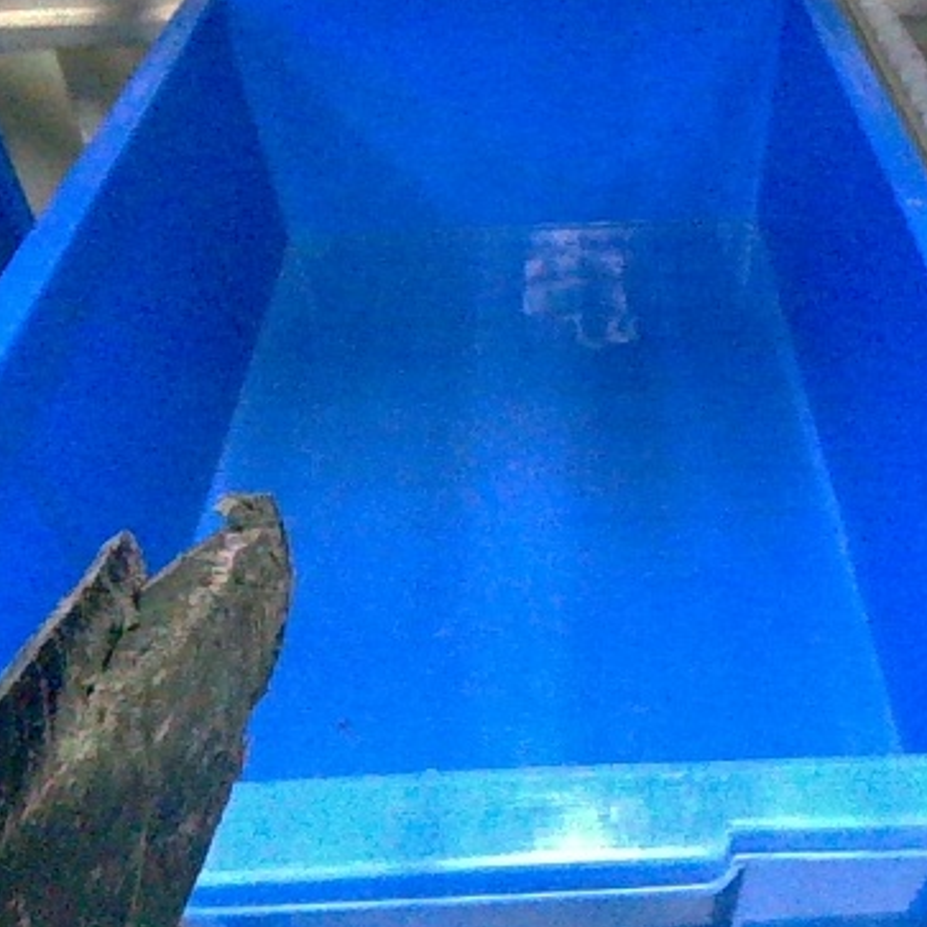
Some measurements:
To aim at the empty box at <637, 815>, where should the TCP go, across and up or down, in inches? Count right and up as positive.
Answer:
-0.1, -5.2
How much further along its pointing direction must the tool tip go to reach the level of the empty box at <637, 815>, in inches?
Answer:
2.5
